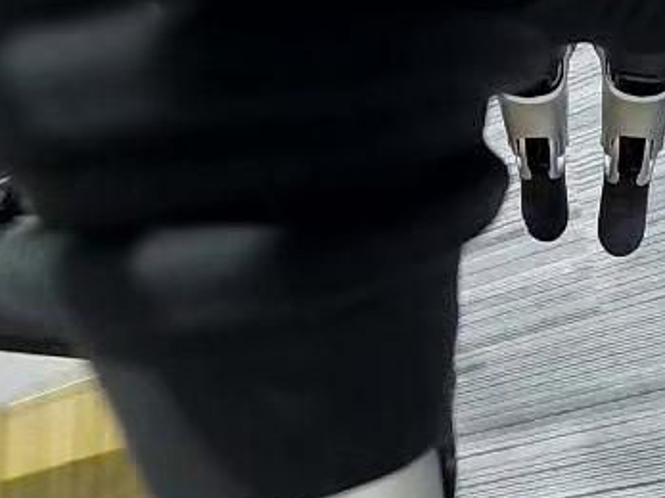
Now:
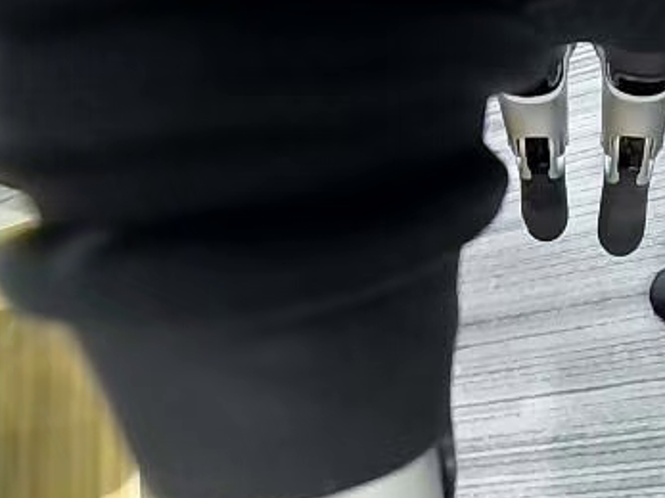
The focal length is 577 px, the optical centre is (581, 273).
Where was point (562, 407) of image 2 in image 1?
out of view
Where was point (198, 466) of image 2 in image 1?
on the gripper
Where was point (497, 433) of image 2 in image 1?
out of view
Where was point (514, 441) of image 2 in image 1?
out of view
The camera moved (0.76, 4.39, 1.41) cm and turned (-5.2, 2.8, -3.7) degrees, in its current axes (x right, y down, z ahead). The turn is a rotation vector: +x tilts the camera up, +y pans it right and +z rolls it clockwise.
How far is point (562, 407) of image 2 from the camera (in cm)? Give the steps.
Match in image 1: out of view, so can't triangulate
Depth ≈ 58.0 cm
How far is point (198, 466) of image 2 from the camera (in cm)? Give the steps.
Match in image 1: it moves with the camera, so can't triangulate
Depth ≈ 5.3 cm
